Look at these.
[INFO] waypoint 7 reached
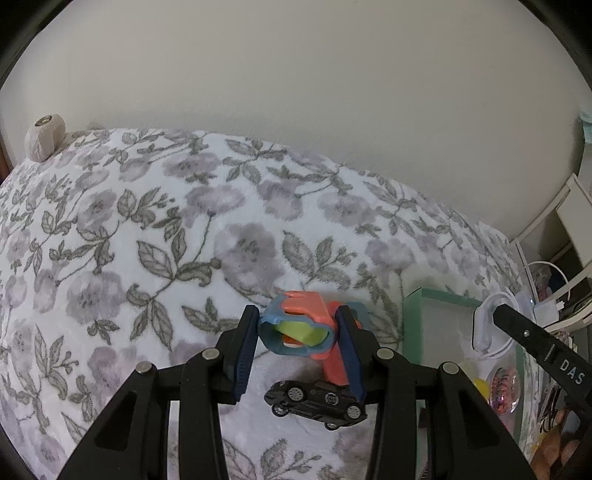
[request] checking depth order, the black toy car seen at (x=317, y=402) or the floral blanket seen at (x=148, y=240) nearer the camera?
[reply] the black toy car
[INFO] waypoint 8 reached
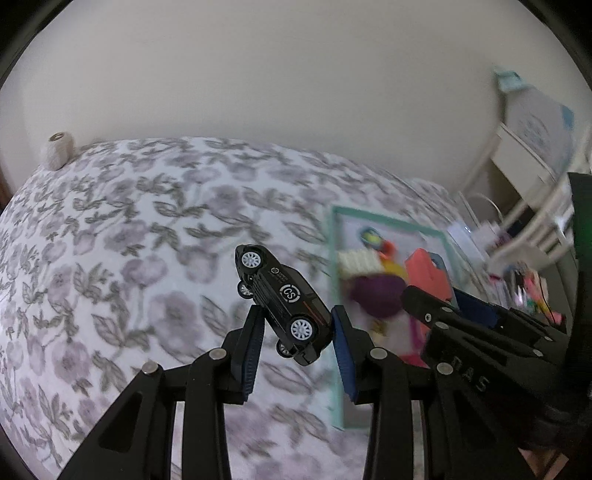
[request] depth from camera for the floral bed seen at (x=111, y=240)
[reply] 10.0 in
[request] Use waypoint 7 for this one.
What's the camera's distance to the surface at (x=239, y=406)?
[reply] 5.4 in
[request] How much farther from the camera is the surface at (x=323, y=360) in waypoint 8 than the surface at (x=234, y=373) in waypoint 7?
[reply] 6.2 in
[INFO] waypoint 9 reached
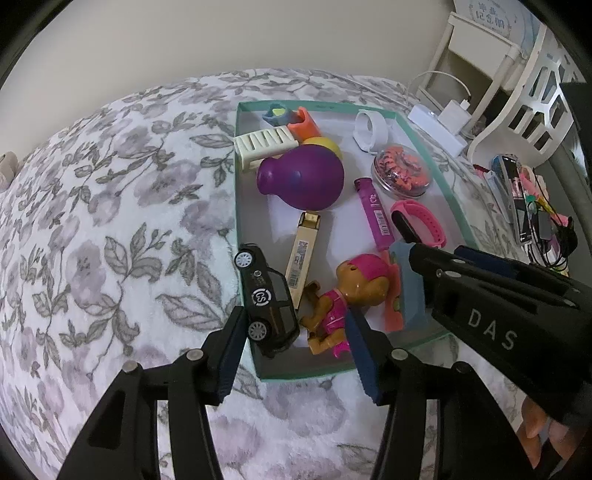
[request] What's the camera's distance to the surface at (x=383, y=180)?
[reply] 8.6 in
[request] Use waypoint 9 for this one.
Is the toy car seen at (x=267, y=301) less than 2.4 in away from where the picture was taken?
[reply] no
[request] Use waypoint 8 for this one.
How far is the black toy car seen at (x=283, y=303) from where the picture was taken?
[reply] 3.9 in
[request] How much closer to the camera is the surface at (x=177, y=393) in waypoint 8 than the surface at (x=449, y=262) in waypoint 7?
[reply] 8.3 in
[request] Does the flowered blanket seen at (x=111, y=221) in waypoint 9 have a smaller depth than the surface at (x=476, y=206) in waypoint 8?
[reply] yes
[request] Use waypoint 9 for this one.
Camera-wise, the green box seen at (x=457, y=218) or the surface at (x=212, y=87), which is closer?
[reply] the green box seen at (x=457, y=218)
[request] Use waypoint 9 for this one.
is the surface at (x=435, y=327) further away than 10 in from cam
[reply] no
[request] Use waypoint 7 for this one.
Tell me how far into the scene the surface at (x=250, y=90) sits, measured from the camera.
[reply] 10.8 in
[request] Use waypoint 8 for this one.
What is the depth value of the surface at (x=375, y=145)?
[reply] 18.9 in
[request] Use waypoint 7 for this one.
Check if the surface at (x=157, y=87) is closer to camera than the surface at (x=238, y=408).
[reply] no
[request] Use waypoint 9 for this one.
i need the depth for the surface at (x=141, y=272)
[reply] 6.6 in
